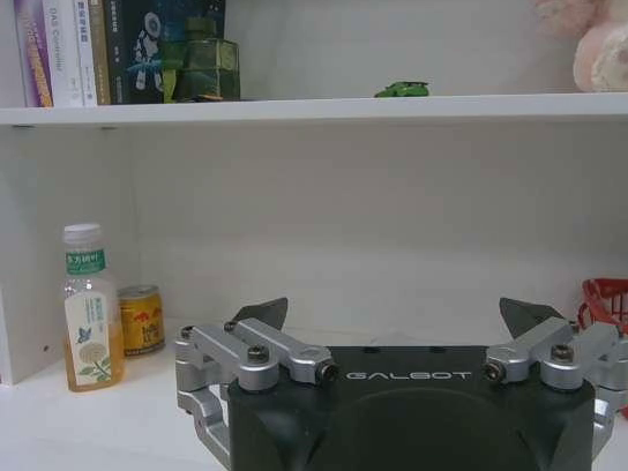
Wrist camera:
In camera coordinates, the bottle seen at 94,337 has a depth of 21.7 inches.
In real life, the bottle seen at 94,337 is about 8.1 inches long.
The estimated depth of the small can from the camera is 24.9 inches.
